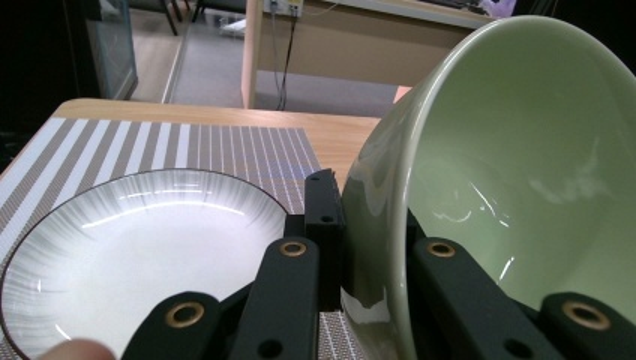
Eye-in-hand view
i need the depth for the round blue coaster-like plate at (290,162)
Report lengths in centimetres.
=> not in the image
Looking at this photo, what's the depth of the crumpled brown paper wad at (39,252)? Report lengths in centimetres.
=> can't see any crumpled brown paper wad
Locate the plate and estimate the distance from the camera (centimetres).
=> (128,248), 24.4 centimetres
